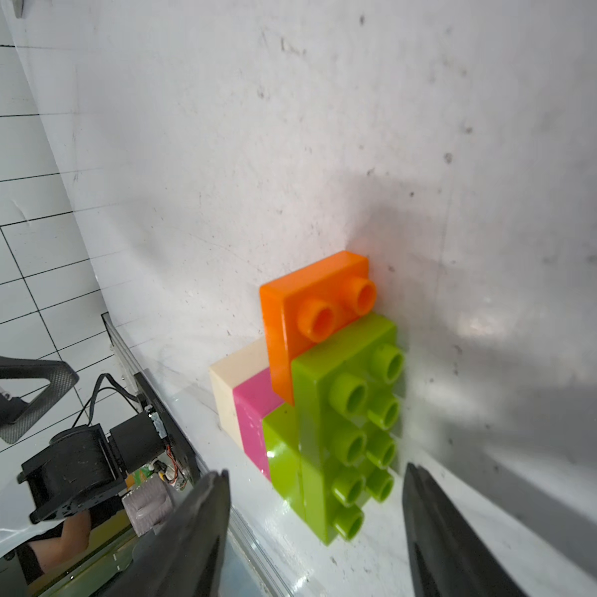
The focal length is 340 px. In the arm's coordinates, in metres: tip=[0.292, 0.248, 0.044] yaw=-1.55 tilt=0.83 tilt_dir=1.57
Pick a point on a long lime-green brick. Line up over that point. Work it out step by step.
Long lime-green brick: pixel (346, 413)
Going straight down, the gripper lands at: (321, 486)
Gap right in the picture ~ 0.005 m
Gap up in the picture ~ 0.026 m
Picture right, in the arm's axes = (cos(yaw), sin(yaw)) = (cos(-1.55), sin(-1.55)) = (0.021, -1.000)
Picture up, in the arm's axes = (-sin(yaw), cos(yaw)) = (1.000, 0.021)
Move = gap right * picture right + gap up * picture up = 0.005 * (0.021, -1.000) + 0.026 * (1.000, 0.021) = (0.026, -0.004) m
New position = tip + move = (0.292, 0.248) + (0.026, -0.004) = (0.318, 0.244) m
Distance to move = sqrt(0.026**2 + (-0.004)**2) = 0.026 m
Lined up to begin with (within 0.02 m)? 0.026 >= 0.02, so no
